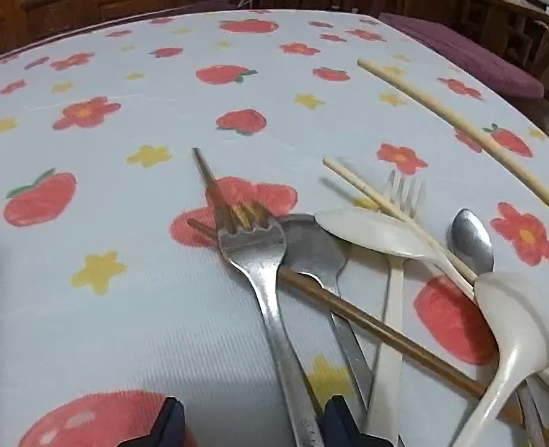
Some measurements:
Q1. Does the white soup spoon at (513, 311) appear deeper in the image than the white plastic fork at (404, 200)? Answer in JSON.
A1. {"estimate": false}

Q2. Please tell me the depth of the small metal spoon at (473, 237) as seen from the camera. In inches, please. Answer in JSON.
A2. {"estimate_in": 7.1}

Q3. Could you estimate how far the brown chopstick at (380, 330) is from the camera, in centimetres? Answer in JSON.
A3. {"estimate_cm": 14.3}

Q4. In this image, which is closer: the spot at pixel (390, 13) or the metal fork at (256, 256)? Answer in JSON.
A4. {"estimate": "metal fork at (256, 256)"}

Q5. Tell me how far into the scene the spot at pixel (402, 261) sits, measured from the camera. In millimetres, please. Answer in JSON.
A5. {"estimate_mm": 174}

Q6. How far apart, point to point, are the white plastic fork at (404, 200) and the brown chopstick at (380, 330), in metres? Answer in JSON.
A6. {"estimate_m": 0.098}

